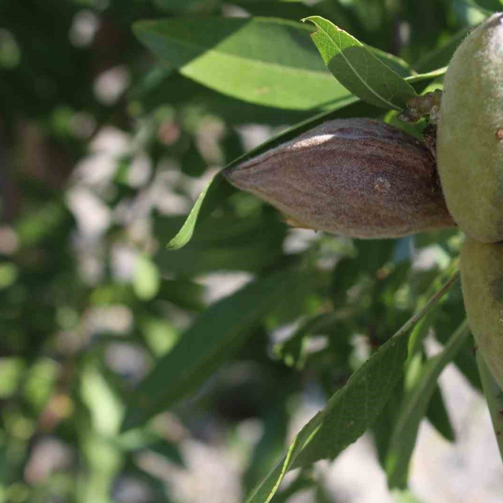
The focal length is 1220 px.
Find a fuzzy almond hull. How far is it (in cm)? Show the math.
Location: (351, 180)
Edge pixels: (228, 168), (441, 193)
Size in pixels = √((441 − 228)² + (193 − 168)²) = 214 px
Physical size ≈ 3.8 cm
Distance = focal length × physical size ÷ size in pixels = 1220 × 3.8 ÷ 214 = 21.7 cm
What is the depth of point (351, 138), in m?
0.22
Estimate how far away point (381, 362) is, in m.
0.23
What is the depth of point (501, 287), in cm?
20.8
